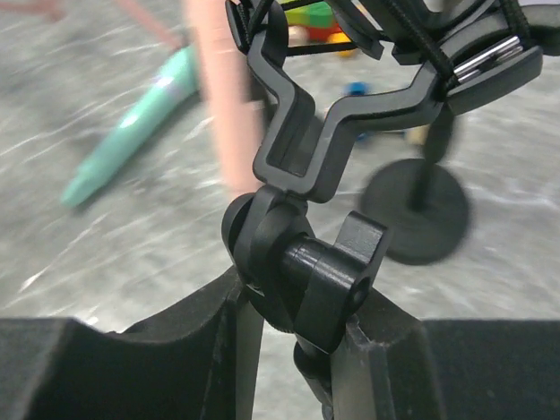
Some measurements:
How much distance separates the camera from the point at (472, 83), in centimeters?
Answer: 9.0 centimeters
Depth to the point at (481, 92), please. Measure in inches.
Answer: 3.6 inches
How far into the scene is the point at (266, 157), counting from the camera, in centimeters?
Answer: 11.0 centimeters
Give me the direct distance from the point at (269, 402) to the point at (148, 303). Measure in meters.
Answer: 0.150 meters
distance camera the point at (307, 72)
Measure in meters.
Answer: 0.473 meters
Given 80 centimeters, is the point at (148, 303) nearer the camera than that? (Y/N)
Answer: Y
